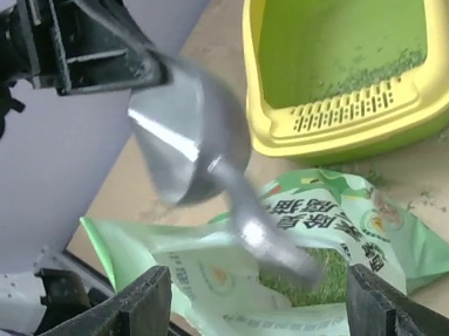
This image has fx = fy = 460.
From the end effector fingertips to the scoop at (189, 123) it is 14.2 cm.
